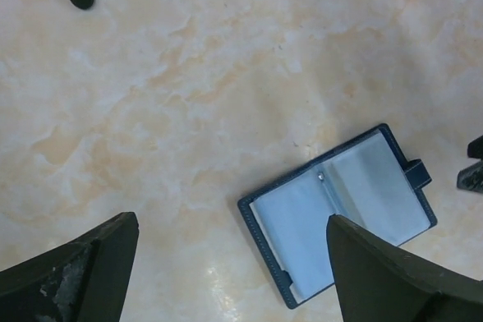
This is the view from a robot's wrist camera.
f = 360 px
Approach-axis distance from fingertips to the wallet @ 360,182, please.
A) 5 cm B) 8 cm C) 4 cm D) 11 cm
D) 11 cm
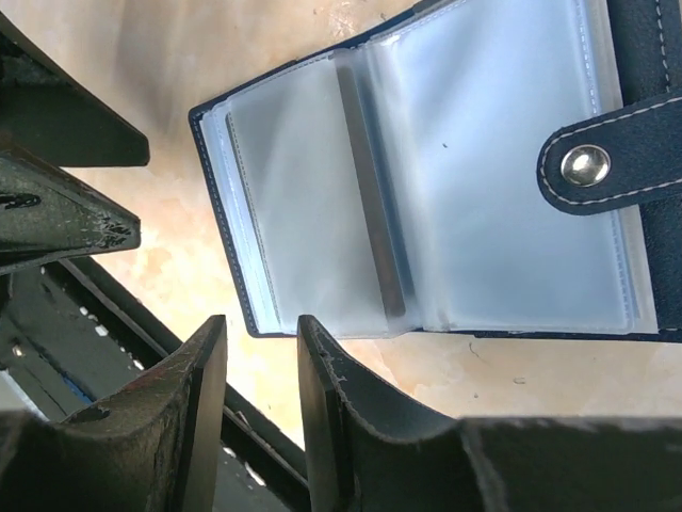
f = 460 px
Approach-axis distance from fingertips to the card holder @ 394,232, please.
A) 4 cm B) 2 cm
B) 2 cm
